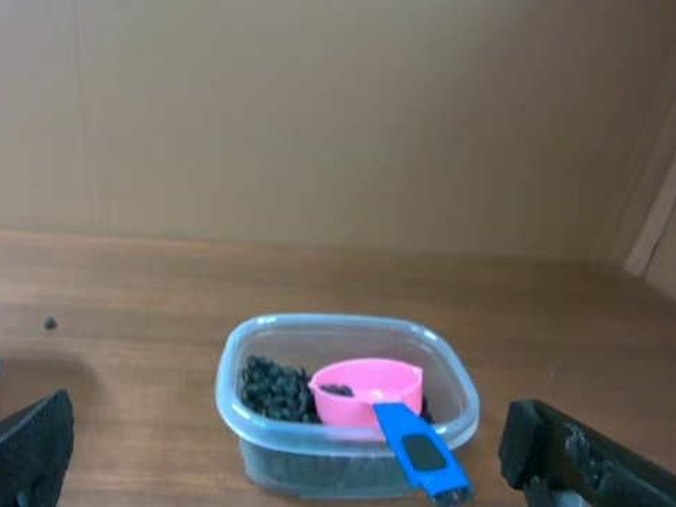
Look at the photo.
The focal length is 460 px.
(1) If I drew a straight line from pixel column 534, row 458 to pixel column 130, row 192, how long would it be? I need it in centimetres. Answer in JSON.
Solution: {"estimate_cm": 59.3}
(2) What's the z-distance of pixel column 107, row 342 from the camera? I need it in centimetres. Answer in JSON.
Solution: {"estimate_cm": 39.5}
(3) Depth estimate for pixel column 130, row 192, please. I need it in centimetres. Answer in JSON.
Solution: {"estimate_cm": 58.0}
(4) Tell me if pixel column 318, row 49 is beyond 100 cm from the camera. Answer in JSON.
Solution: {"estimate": false}
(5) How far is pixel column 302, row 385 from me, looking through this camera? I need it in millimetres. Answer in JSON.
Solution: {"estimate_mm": 338}
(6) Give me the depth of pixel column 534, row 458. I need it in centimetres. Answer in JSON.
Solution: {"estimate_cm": 9.1}
